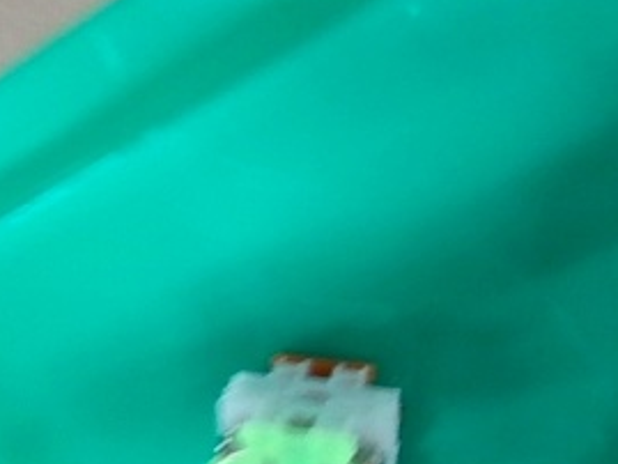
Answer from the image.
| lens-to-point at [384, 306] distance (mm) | 196 |
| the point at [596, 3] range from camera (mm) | 162 |
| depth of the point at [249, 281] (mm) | 200 |
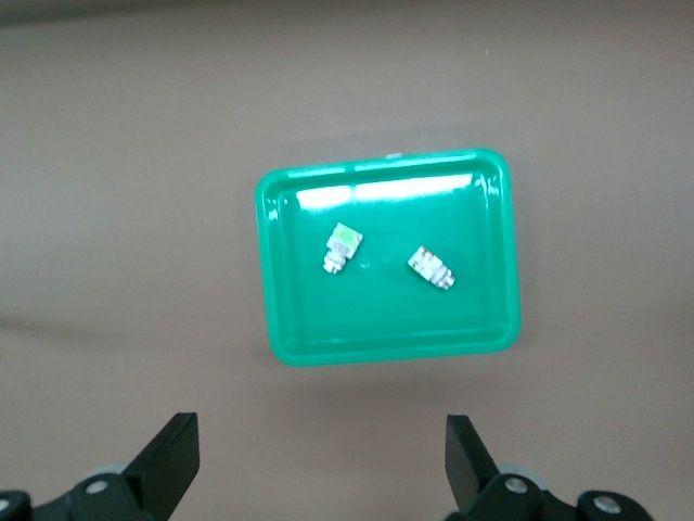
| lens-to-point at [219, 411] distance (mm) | 616 |
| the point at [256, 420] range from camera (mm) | 614 |
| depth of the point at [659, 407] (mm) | 570 |
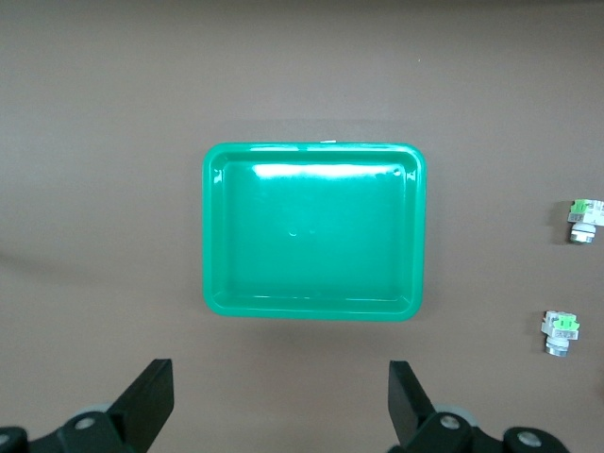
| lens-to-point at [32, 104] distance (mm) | 590 |
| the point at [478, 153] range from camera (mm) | 550 |
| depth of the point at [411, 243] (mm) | 549 |
